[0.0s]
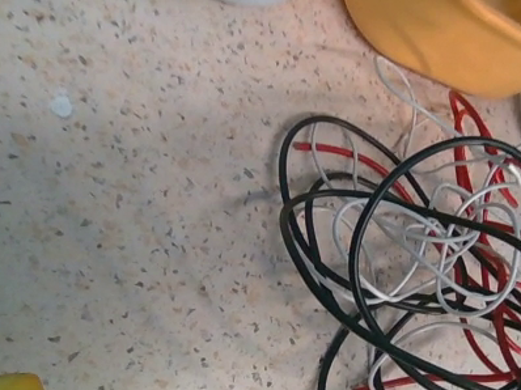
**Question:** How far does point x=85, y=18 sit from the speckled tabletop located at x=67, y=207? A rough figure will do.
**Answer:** 71 mm

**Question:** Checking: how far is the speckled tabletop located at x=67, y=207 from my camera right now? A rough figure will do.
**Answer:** 167 mm

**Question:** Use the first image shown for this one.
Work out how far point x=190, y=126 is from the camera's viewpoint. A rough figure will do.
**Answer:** 199 mm

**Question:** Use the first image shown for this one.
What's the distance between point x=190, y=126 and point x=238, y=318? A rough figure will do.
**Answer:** 75 mm

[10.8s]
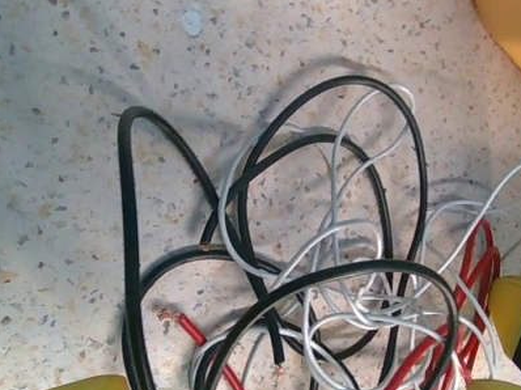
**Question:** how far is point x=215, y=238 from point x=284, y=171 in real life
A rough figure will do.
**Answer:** 36 mm

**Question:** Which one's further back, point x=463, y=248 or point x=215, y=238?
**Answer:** Point x=463, y=248

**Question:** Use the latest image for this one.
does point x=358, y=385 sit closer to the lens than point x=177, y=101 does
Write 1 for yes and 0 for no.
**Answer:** 0

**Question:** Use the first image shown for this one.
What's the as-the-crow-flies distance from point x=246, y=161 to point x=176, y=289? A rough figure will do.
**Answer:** 60 mm

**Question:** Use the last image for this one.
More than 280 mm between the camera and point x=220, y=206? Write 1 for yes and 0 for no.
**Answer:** 0

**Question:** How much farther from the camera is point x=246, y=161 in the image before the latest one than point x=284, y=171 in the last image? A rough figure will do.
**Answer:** 27 mm

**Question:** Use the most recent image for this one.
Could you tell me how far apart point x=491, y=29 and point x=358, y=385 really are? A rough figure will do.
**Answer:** 174 mm

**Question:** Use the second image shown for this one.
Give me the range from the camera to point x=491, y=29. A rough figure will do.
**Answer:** 237 mm

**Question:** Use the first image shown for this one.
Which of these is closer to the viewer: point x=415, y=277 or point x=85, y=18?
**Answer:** Point x=85, y=18

